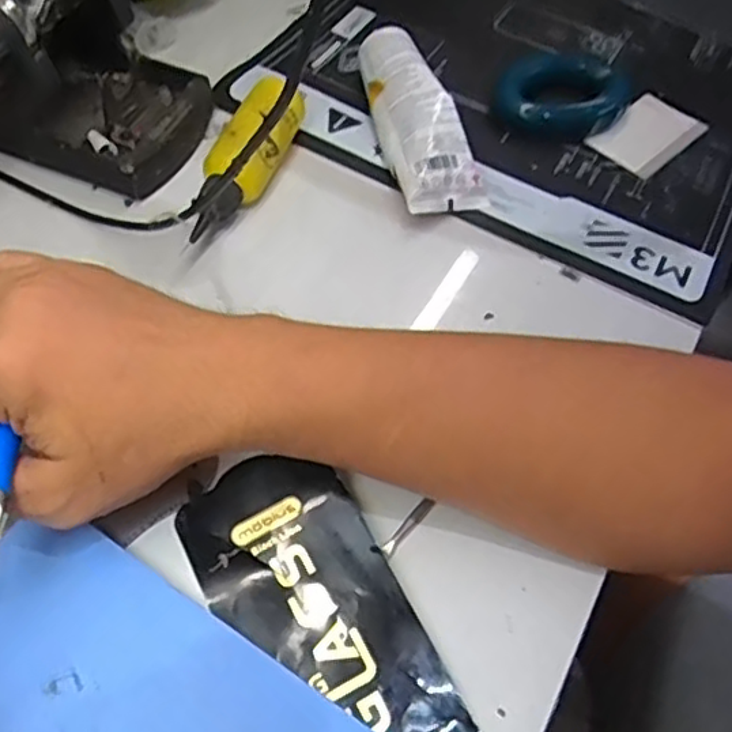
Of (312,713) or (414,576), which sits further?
(414,576)

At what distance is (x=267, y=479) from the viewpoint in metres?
0.349

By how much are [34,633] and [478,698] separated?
6.97 inches

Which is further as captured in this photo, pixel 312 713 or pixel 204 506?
pixel 204 506

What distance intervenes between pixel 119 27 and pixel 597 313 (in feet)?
1.091

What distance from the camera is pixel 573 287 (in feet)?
1.475

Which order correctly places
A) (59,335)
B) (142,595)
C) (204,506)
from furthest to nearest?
(204,506), (142,595), (59,335)

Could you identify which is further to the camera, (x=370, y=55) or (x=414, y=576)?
(x=370, y=55)

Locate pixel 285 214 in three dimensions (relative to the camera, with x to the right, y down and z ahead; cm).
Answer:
(-4.8, -9.0, 46.1)

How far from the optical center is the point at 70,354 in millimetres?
277

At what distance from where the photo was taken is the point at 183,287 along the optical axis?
1.382ft

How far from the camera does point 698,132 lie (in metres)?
0.536

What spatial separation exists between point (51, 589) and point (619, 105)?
0.462m

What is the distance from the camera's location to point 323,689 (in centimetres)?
30.7

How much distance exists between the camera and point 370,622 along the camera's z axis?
320 millimetres

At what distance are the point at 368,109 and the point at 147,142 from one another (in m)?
0.148

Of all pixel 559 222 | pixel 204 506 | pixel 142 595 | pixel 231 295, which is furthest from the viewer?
pixel 559 222

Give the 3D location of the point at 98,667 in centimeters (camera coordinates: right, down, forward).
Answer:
(-10.2, 11.5, 29.6)

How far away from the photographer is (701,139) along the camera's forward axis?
0.536m

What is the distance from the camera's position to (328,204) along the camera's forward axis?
0.469 meters

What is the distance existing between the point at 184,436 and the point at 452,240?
22.7 cm

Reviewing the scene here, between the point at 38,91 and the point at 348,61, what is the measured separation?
22.5 centimetres

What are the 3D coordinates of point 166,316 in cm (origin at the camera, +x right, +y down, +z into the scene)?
(-7.9, -2.0, 30.6)
